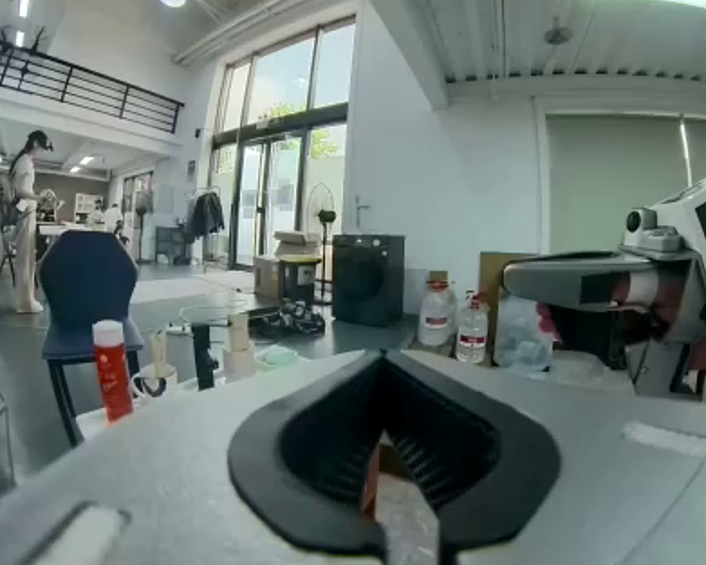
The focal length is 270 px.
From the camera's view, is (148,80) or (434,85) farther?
(148,80)

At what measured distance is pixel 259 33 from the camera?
3741mm

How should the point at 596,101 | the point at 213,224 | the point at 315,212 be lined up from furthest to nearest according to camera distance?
1. the point at 213,224
2. the point at 315,212
3. the point at 596,101

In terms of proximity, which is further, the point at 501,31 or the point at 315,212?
the point at 315,212

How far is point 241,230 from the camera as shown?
192.27 inches

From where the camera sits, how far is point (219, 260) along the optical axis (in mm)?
5263

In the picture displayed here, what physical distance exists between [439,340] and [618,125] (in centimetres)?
298.4

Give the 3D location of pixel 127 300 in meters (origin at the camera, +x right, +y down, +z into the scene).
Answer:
(-1.075, 0.136, 1.140)

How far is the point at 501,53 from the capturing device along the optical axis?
5.633 feet

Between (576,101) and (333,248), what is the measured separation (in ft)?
10.13

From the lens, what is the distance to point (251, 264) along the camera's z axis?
4.87 m

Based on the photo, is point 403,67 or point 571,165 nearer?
point 571,165

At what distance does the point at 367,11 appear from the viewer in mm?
2746

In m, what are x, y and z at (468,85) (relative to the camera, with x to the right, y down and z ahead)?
(1.289, -2.152, 2.339)

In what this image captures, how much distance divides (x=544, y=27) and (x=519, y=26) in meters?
0.22

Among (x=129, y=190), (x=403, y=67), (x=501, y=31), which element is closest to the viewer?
(x=501, y=31)

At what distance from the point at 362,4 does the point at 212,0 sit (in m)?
3.34

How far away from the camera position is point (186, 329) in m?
2.15

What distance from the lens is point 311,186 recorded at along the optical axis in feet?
13.15

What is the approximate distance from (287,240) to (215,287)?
3.967ft

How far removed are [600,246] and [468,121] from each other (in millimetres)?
2000

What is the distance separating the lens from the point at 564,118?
6.771ft

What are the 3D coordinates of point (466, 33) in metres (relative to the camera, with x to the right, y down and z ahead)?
(0.965, -2.091, 1.575)
